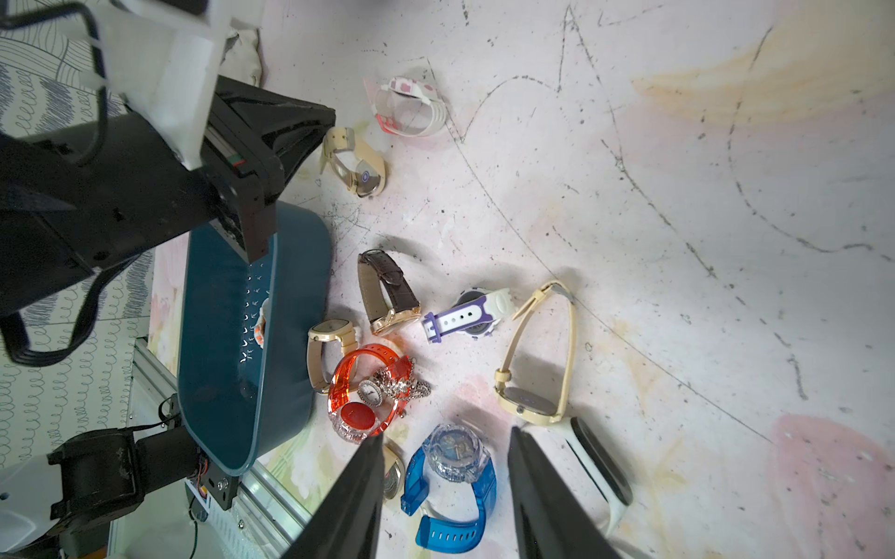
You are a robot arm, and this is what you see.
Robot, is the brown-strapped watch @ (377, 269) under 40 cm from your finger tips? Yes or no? Yes
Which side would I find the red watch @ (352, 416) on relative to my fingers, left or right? Left
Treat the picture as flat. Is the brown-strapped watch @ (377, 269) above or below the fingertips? Above
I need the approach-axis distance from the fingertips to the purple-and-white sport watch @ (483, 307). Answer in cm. 10 cm
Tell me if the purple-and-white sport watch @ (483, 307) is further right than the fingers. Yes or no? Yes
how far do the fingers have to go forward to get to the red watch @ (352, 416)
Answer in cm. 12 cm
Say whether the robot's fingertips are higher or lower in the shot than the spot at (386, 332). Lower
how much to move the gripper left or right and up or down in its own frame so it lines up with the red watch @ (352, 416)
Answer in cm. 8 cm to the left, 13 cm down
